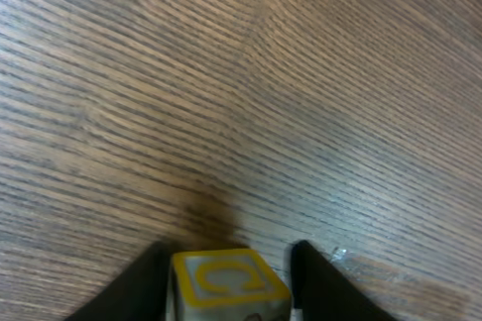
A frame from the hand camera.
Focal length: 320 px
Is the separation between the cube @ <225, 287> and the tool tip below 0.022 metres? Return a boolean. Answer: true
